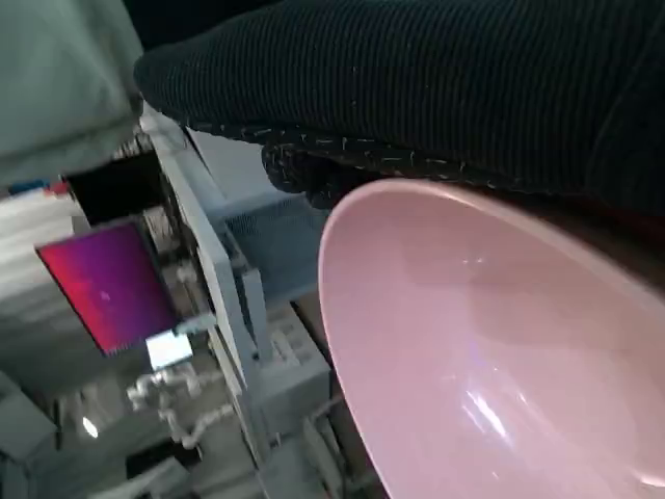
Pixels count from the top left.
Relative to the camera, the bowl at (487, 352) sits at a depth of 13.8 centimeters.
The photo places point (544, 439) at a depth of 12.9 centimeters.
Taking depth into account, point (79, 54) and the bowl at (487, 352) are 64.3 centimeters apart.
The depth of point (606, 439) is 11.2 centimeters.
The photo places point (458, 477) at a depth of 14.1 centimeters.
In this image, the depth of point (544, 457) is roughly 12.8 centimeters.
